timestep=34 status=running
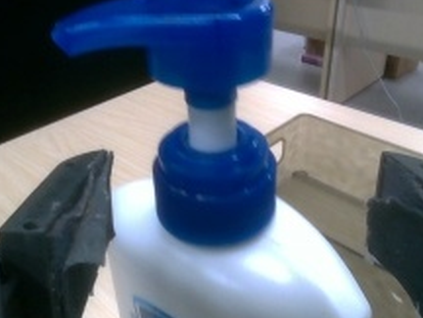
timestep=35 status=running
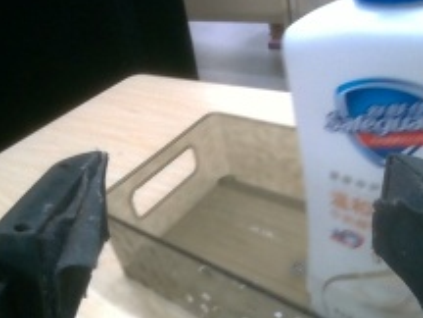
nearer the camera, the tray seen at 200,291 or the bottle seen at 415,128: the bottle
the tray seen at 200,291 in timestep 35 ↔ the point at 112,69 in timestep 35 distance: 1.458 m
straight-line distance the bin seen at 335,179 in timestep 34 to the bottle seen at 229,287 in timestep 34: 0.377 m
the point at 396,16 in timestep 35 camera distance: 0.159 m
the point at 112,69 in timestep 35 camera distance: 1.621 m
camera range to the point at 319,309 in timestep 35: 0.275 m
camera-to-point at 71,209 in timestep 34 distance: 0.078 m
